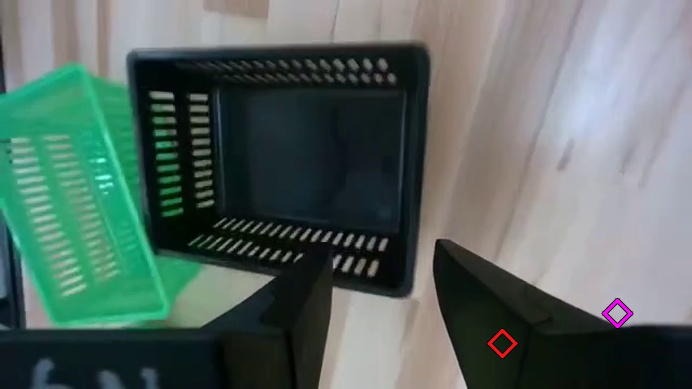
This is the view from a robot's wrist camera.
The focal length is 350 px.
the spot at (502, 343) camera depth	0.064 metres
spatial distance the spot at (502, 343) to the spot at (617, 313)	0.179 metres
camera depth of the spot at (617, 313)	0.191 metres
